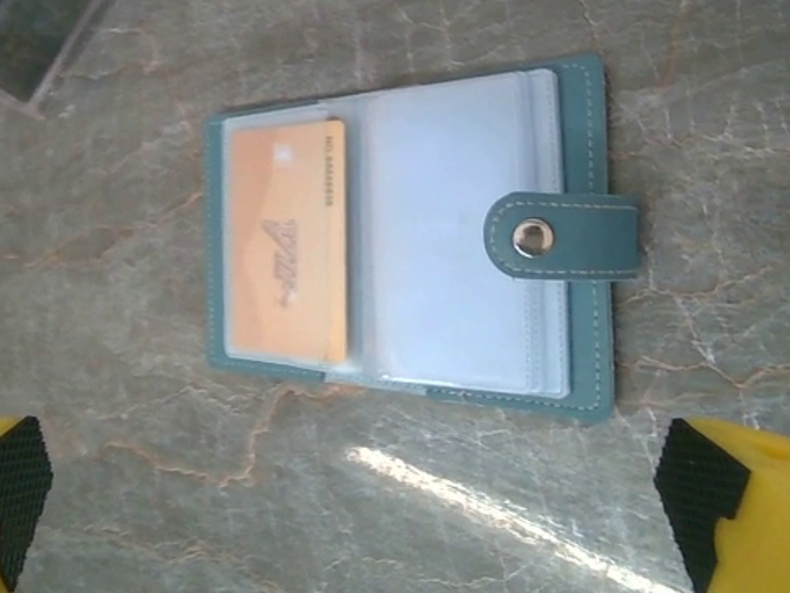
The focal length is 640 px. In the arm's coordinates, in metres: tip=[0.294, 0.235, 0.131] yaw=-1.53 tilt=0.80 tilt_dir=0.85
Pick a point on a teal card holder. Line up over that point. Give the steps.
Teal card holder: pixel (573, 237)
Going straight down, the gripper lands at: (577, 351)
Gap right in the picture ≈ 0.005 m
Gap up in the picture ≈ 0.032 m
Picture right, in the arm's axes = (cos(yaw), sin(yaw)) = (cos(-1.53), sin(-1.53)) = (0.041, -0.999)
Picture up, in the arm's axes = (-sin(yaw), cos(yaw)) = (0.999, 0.041)
Move = gap right × picture right + gap up × picture up = 0.005 × (0.041, -0.999) + 0.032 × (0.999, 0.041) = (0.032, -0.004) m
Target = tip + move = (0.294, 0.235) + (0.032, -0.004) = (0.326, 0.231) m
Length of the move = √(0.032² + (-0.004)²) = 0.032 m
Lined up to begin with (within 0.02 m)? 0.032 ≥ 0.02, so no
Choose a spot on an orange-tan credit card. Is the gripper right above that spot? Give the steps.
Orange-tan credit card: pixel (286, 191)
Going straight down, the gripper lands at: (577, 351)
Gap right in the picture ≈ -0.104 m
Gap up in the picture ≈ 0.050 m
Picture right, in the arm's axes = (cos(yaw), sin(yaw)) = (cos(-1.53), sin(-1.53)) = (0.041, -0.999)
Picture up, in the arm's axes = (-sin(yaw), cos(yaw)) = (0.999, 0.041)
Move = gap right × picture right + gap up × picture up = -0.104 × (0.041, -0.999) + 0.050 × (0.999, 0.041) = (0.046, 0.106) m
Target = tip + move = (0.294, 0.235) + (0.046, 0.106) = (0.340, 0.341) m
Length of the move = √(0.046² + 0.106²) = 0.116 m
Lined up (within 0.02 m)? 0.116 ≥ 0.02, so no
